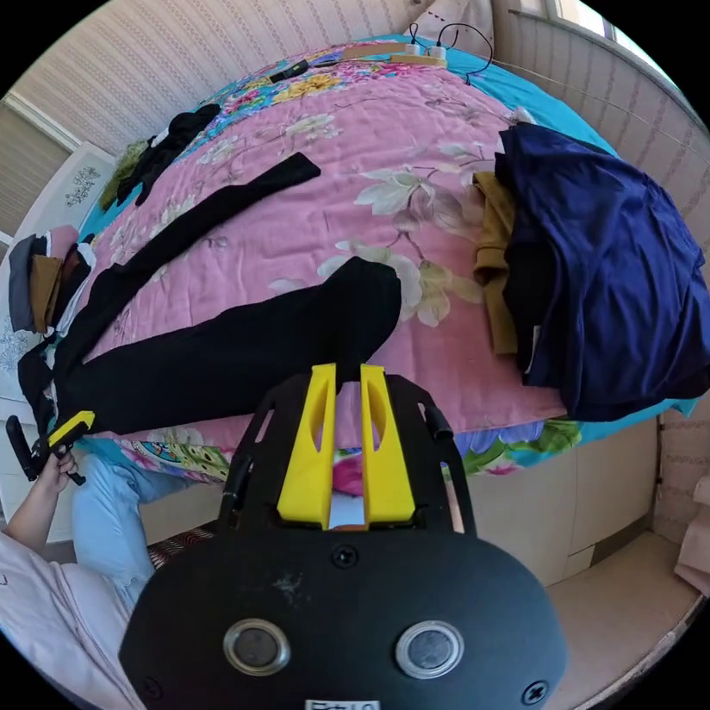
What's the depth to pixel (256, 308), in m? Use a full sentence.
Along the camera's viewing axis, pixel (256, 308) is 0.253 m out.

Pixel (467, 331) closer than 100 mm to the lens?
no

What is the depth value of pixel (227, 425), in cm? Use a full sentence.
From where the picture was taken, pixel (227, 425) is about 25.5 cm away.

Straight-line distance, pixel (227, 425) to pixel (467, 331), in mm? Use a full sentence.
In the real scene, pixel (227, 425) and pixel (467, 331) are separated by 276 mm, point to point.

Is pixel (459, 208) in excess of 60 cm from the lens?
no

